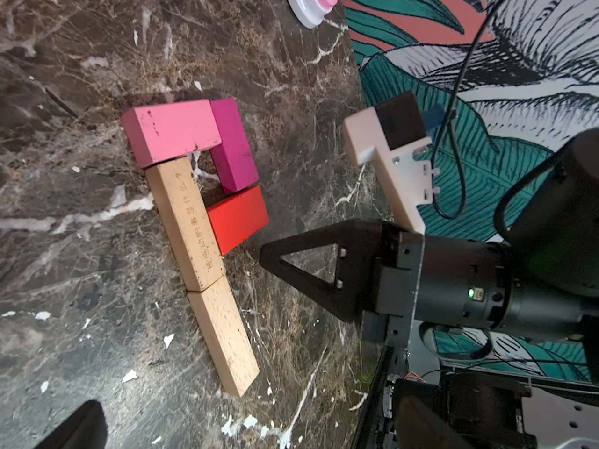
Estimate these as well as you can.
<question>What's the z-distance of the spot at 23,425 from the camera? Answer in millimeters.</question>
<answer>Around 112 mm.</answer>
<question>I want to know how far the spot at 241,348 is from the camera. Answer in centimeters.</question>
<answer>Somewhere near 20.9 cm.</answer>
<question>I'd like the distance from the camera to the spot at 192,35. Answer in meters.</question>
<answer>Looks like 0.222 m.</answer>
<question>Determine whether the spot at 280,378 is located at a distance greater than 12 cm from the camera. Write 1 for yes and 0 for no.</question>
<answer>1</answer>
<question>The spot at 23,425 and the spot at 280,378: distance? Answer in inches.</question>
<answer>~7.4 in</answer>
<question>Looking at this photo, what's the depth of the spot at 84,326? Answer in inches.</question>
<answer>Depth: 5.4 in.</answer>
